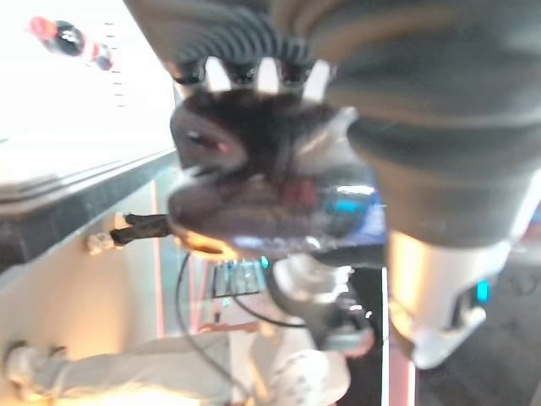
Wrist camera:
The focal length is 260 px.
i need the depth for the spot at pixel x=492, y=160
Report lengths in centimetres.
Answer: It's 6.9 centimetres away.
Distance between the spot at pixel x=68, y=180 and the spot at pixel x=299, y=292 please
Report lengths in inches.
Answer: About 7.7 inches apart.
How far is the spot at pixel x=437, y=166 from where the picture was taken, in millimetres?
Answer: Around 75 millimetres.
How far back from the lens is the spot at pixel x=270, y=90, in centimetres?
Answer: 13.3 centimetres.
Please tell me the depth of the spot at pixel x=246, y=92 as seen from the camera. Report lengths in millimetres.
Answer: Around 133 millimetres.
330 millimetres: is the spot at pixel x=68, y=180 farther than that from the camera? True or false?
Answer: False.
